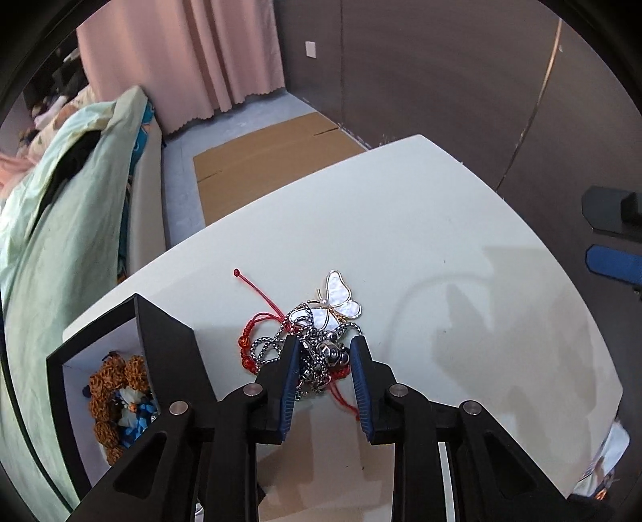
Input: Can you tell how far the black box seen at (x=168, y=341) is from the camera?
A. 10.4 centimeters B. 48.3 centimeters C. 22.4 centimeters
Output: A
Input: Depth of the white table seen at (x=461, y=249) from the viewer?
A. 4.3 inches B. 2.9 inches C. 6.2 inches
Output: C
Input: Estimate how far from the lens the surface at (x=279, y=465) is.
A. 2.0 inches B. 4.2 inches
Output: B
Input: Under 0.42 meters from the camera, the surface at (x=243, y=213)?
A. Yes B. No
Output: A
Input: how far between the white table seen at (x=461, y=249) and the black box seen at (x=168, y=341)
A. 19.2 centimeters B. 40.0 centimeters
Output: A
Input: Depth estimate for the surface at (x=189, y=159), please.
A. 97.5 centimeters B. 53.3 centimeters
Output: A
